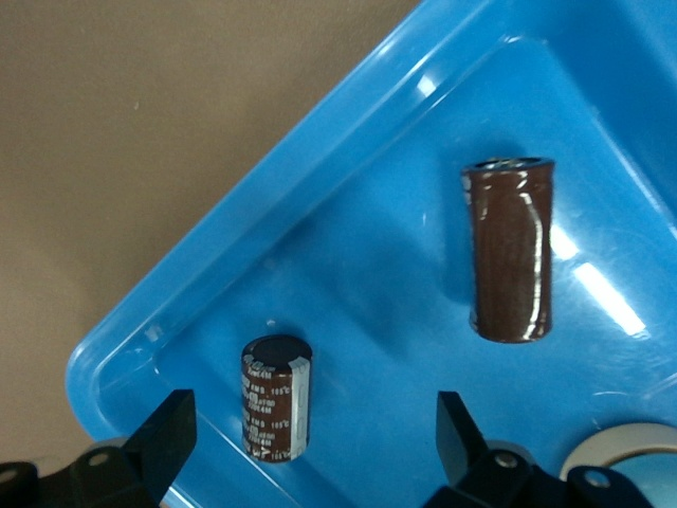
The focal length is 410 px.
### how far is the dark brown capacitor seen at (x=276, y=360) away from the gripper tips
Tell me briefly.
Estimated at 27 mm.

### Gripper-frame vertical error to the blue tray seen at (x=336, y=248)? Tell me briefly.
Looks like 66 mm up.

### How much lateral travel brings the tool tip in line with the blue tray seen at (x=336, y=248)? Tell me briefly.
Maybe 8 mm to the right.

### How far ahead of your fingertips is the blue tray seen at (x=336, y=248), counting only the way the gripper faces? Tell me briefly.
Something like 10 mm.

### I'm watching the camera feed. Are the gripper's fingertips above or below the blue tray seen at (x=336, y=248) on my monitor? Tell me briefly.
The gripper's fingertips appear below the blue tray seen at (x=336, y=248) in the image.

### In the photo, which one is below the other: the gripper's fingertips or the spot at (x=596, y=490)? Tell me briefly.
The spot at (x=596, y=490) appears below the gripper's fingertips in the photo.

